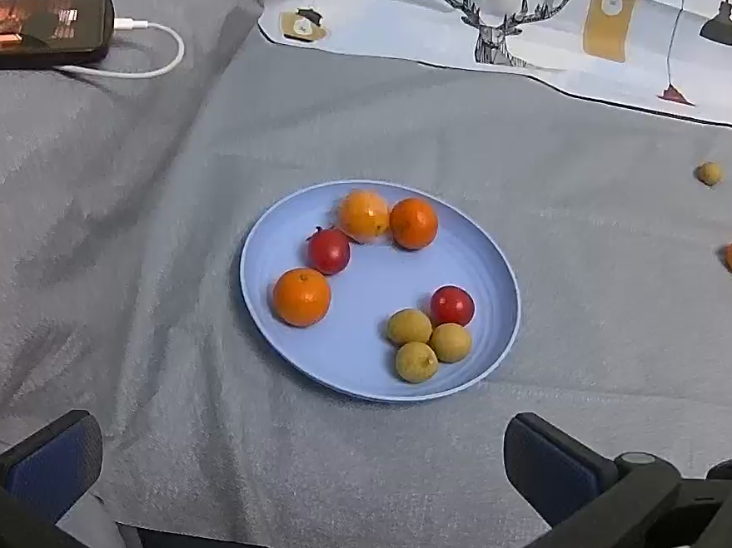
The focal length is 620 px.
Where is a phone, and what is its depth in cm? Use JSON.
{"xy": [22, 29], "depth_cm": 32.8}
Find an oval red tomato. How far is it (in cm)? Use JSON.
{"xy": [326, 250], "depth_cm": 43.3}
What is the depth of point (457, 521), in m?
0.34
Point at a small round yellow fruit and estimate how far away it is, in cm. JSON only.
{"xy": [415, 363], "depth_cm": 38.0}
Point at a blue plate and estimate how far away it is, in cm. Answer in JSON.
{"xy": [346, 352], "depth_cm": 40.0}
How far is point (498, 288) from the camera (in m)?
0.44
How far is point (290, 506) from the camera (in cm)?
33.6
